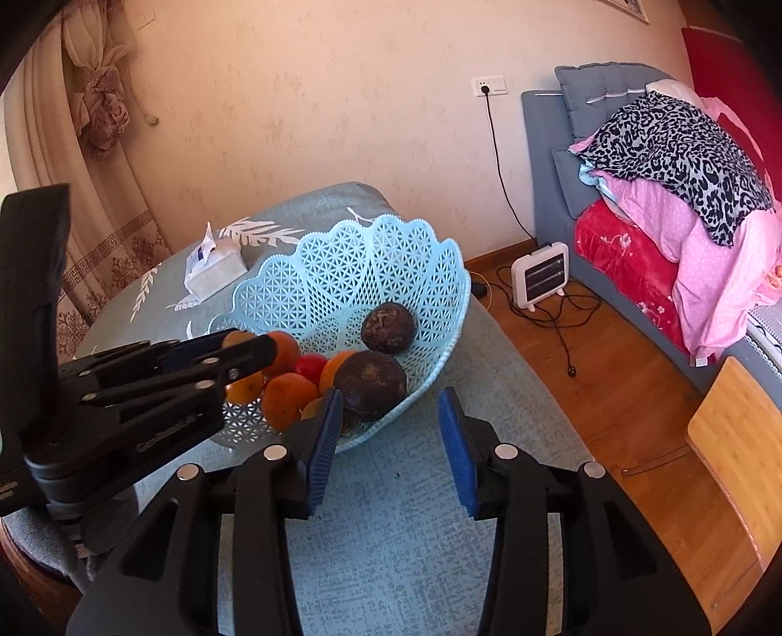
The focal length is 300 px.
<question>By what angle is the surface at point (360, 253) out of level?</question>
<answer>60 deg.</answer>
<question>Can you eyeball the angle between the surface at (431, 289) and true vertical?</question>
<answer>43 deg.</answer>
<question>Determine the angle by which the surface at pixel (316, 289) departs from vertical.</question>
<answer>41 deg.</answer>
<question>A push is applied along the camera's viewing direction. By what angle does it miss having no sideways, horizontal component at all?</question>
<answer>54 deg.</answer>
